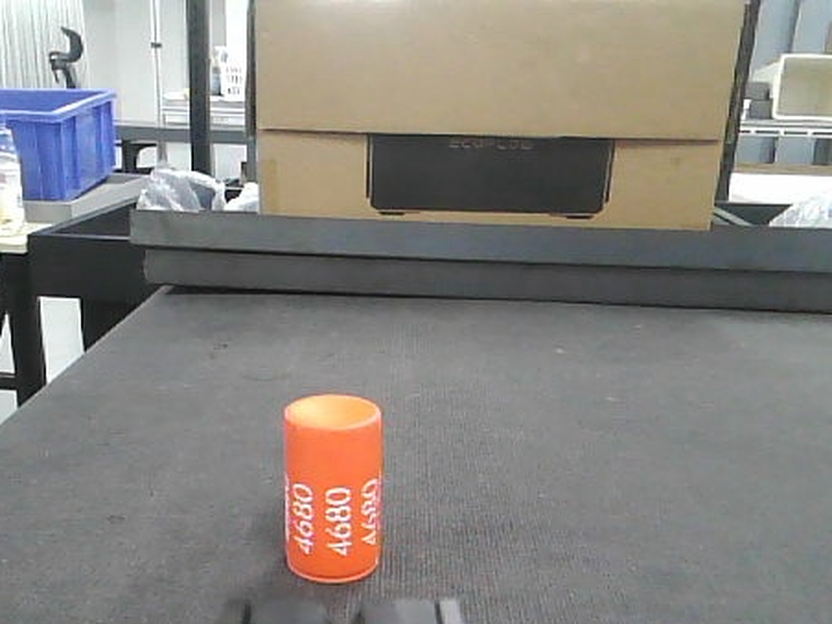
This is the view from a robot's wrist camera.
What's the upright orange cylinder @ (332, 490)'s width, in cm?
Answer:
I'd estimate 4.5 cm.
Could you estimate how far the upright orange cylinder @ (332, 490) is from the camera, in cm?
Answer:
It's roughly 40.9 cm from the lens.
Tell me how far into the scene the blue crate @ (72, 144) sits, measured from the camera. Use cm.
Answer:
160.5 cm.
